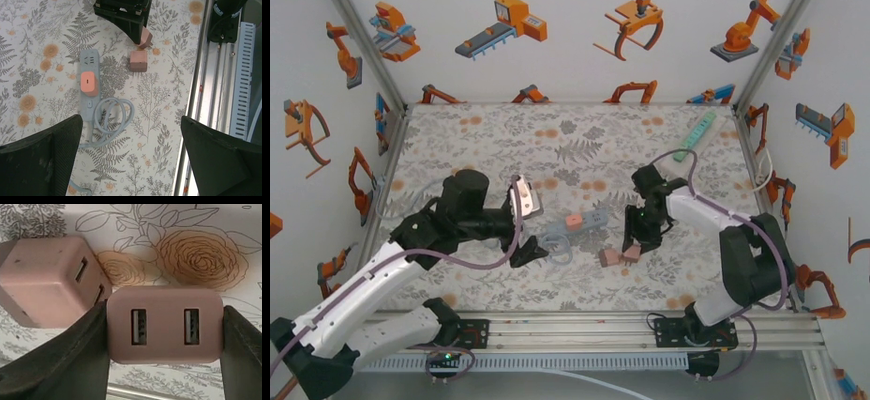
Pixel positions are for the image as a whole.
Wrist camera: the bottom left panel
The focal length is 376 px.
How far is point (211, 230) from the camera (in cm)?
14.4
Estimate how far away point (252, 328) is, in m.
0.113
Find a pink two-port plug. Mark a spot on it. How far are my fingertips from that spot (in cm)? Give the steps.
Where the fingertips would meet: pixel (166, 311), depth ~ 14.9 cm
Pink two-port plug: pixel (165, 325), depth ~ 13.0 cm
Ahead = object depth - fingertip depth = 13.0 - 14.9 = -1.9 cm
Right of the fingertips ~ 0.0 cm
Down from the fingertips ~ 0.2 cm
Straight-line distance = sqrt(ahead**2 + right**2 + down**2) = sqrt((-1.9)**2 + 0.0**2 + 0.2**2) = 1.9 cm
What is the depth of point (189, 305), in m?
0.131
